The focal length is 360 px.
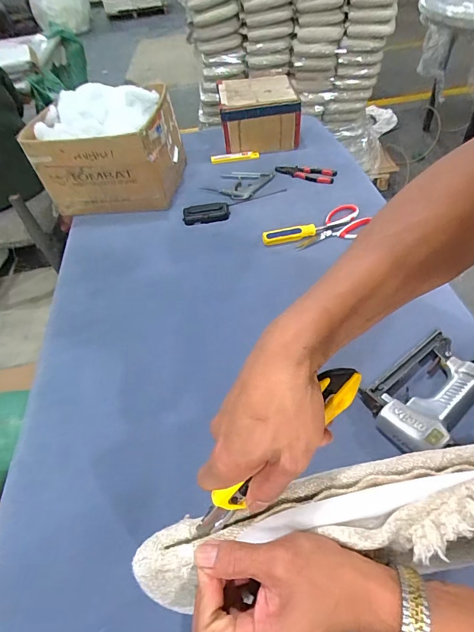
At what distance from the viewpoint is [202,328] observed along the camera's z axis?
0.640m

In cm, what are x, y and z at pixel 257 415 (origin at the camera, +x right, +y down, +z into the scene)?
(1.3, 6.3, 23.1)

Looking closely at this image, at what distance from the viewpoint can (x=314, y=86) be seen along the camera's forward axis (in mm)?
1717

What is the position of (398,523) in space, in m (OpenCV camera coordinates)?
(0.113, 0.146, 0.255)

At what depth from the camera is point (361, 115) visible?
73.60 inches

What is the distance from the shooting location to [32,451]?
54.5cm

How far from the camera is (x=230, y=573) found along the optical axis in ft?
0.805

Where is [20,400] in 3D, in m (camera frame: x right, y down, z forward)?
(-0.622, 0.244, 1.043)

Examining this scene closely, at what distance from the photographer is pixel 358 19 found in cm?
149.2

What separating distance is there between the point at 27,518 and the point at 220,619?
1.158 feet

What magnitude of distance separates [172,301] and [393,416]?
0.411 meters

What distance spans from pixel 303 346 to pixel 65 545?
0.428 metres

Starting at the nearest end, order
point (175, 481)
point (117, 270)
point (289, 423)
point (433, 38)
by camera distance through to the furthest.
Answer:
point (289, 423) < point (175, 481) < point (117, 270) < point (433, 38)

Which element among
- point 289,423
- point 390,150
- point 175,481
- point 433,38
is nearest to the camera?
point 289,423

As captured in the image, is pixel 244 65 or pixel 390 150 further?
pixel 390 150

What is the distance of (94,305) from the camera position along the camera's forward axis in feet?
2.399

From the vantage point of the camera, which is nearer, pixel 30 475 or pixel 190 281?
pixel 30 475

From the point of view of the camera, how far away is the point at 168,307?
2.177 feet

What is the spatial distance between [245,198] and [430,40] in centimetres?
186.7

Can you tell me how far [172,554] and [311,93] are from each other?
1943 millimetres

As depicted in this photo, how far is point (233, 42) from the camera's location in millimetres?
1607

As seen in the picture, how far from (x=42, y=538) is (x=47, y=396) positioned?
23.2 cm
